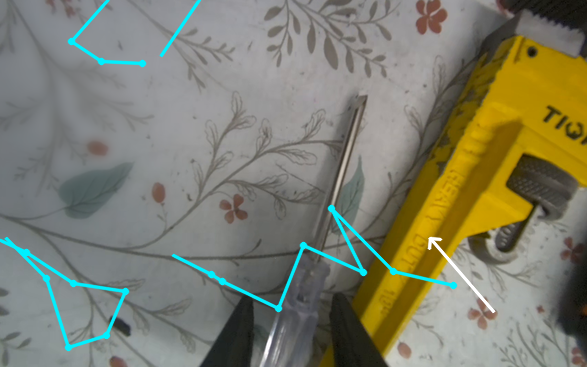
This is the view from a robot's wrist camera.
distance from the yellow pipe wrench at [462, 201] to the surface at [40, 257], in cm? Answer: 17.6cm
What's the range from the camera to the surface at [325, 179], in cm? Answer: 10.6cm
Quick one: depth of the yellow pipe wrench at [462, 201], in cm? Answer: 9.3cm
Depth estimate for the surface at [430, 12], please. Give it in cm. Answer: 10.7cm
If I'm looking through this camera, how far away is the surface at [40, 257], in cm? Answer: 9.8cm
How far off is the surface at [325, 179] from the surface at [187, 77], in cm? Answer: 7.5cm
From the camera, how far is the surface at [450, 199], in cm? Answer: 9.4cm
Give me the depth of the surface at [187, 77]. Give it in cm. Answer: 10.0cm
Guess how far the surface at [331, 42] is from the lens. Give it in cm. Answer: 10.4cm
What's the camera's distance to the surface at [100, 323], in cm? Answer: 10.1cm
